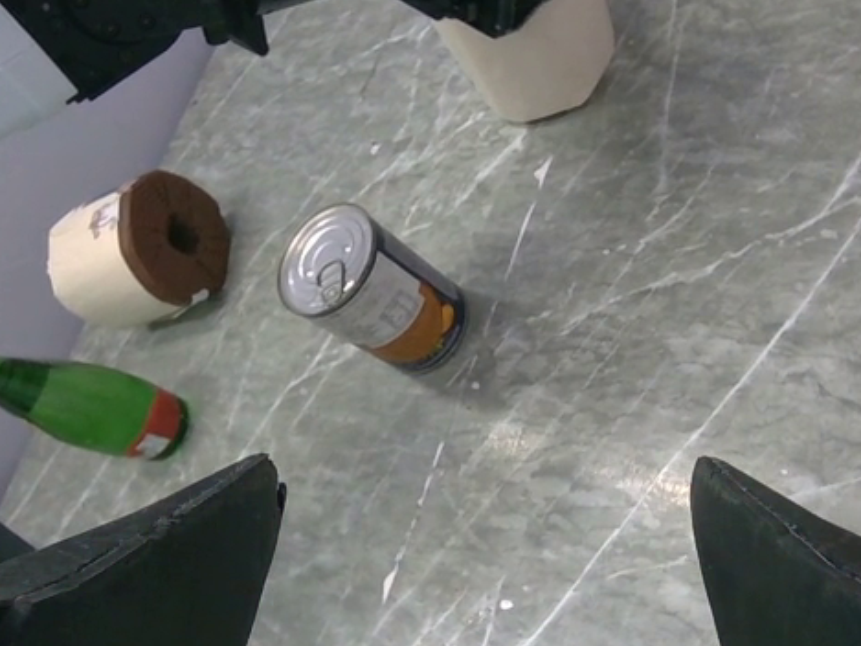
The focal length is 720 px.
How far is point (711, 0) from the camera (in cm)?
48.9
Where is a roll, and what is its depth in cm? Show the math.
Location: (140, 252)
Edges: (58, 296), (220, 215)
Size in pixels = sqrt((220 - 58)^2 + (296 - 215)^2) = 181 px
Actual size: about 15.4 cm
Distance from the camera = focal length * actual size / size in pixels = 720 * 15.4 / 181 = 61.3 cm
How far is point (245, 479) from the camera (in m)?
0.131
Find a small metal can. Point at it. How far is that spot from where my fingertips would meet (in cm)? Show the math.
Where the fingertips would meet: pixel (481, 474), depth: about 14.9 cm
Small metal can: pixel (349, 278), depth: about 41.5 cm
Forward = object depth - fingertip depth = 41.5 - 14.9 = 26.6 cm
Right of the fingertips: about -8.5 cm
Down from the fingertips: about -8.0 cm
Distance = sqrt(forward^2 + right^2 + down^2) = sqrt(26.6^2 + (-8.5)^2 + (-8.0)^2) = 29.0 cm
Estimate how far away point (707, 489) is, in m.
0.137
